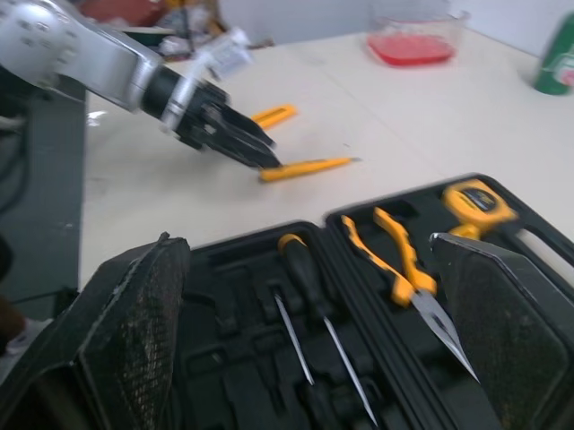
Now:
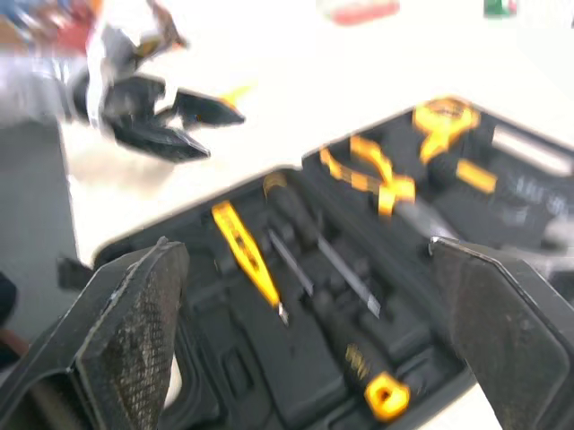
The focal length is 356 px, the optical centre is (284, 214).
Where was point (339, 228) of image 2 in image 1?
[348, 312]
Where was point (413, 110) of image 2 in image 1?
[444, 187]
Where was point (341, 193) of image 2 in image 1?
[357, 270]
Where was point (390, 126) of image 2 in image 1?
[420, 201]
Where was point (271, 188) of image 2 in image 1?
[287, 245]
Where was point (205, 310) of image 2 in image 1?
[197, 372]
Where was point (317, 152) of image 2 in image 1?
[339, 215]
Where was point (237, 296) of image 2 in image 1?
[232, 366]
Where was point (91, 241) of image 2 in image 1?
[93, 257]
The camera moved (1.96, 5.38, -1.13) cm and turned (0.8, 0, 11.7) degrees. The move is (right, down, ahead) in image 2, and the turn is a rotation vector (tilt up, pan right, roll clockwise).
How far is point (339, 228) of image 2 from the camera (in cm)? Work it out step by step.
Same point in image 1: (348, 312)
Lens distortion: small
Corrected for the turn = (348, 312) rotated by (-0.8, 0, -11.7) degrees = (367, 302)
Disparity in y = 302 - 228 = 74 px
Pixels from centre = 302 - 214 = 88 px
Depth = (focal length * move down - pixels from centre * move ahead) / disparity = (356 * 5.38 - 88 * (-1.13)) / 74 = (1915.28 - (-99.44)) / 74 = 2014.72 / 74 = 27.2 cm
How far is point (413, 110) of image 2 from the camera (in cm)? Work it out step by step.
Same point in image 1: (444, 187)
Lens distortion: small
Corrected for the turn = (444, 187) rotated by (-0.8, 0, -11.7) degrees = (435, 160)
Disparity in y = 160 - 110 = 50 px
Pixels from centre = 160 - 214 = -54 px
Depth = (focal length * move down - pixels from centre * move ahead) / disparity = (356 * 5.38 - (-54) * (-1.13)) / 50 = (1915.28 - 61.02) / 50 = 1854.26 / 50 = 37.1 cm
